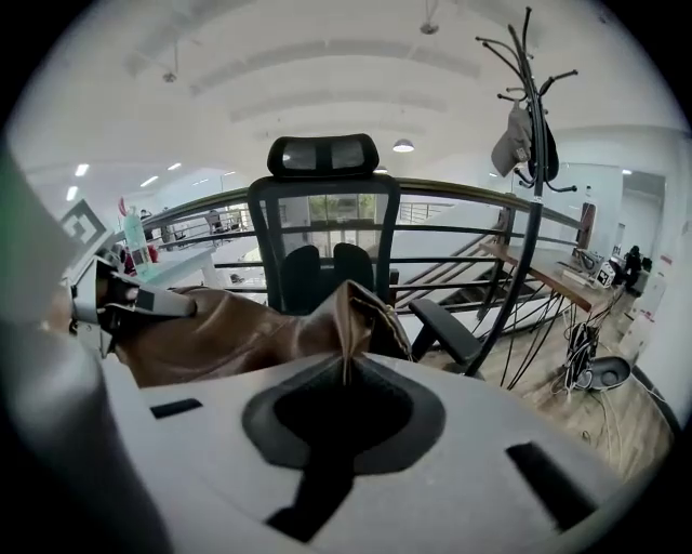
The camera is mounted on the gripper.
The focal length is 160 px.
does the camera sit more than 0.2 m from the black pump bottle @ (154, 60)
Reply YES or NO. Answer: The camera can't see the black pump bottle from here.
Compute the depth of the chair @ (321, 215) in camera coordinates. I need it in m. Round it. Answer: 0.52 m
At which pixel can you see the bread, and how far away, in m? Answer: This photo doesn't show any bread.
